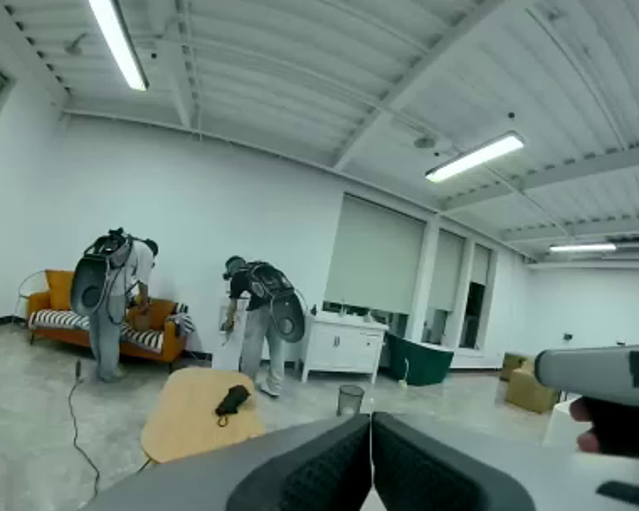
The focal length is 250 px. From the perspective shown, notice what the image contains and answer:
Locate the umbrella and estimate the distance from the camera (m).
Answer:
(234, 402), 1.044 m

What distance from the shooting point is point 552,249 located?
124.94 inches

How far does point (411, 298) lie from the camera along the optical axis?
3689 mm

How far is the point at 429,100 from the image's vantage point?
1.851 meters

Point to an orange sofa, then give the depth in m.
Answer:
(157,345), 2.064 m

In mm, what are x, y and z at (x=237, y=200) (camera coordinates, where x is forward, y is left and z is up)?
(2991, 950, 641)

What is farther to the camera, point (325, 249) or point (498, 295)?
point (498, 295)

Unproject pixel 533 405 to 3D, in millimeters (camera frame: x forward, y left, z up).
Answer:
(1999, -2525, -1765)

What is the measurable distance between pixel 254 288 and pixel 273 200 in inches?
52.20

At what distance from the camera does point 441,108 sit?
6.209 feet

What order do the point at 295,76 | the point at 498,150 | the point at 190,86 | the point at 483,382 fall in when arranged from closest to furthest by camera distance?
the point at 498,150
the point at 295,76
the point at 190,86
the point at 483,382

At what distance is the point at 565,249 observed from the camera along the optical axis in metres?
2.914

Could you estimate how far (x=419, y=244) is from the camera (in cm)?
380.3

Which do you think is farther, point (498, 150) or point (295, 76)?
point (295, 76)

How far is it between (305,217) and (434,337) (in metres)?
2.932

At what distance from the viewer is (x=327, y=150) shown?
3115 millimetres

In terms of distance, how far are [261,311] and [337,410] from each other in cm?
107.5

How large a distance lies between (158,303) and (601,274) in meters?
6.891

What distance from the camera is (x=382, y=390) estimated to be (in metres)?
2.522
